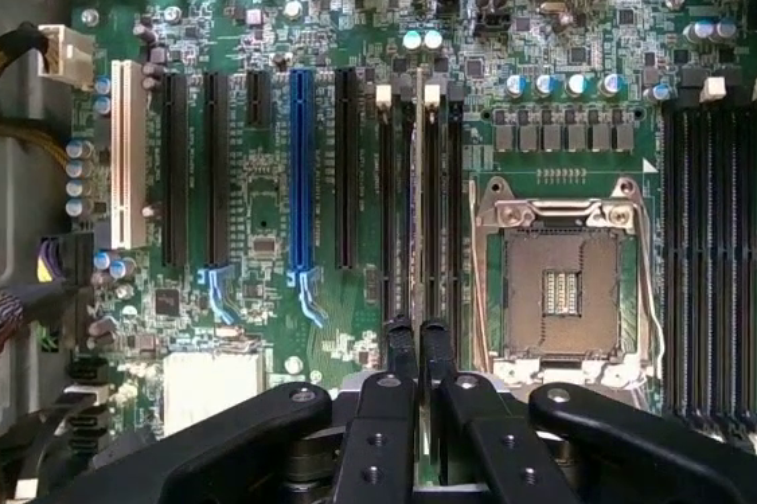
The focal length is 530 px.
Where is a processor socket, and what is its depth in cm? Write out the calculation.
Pixel: (565, 288)
Edge pixels: (477, 283), (651, 283)
Apparent size = 651 − 477 = 174 px
True size ≈ 7.6 cm
Depth = focal length × true size / apparent size = 530 × 7.6 / 174 = 23.1 cm
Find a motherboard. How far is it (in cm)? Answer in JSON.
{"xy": [281, 38], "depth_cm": 24.8}
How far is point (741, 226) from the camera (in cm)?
22.6
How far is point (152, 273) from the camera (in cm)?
25.3
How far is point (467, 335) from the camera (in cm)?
23.8
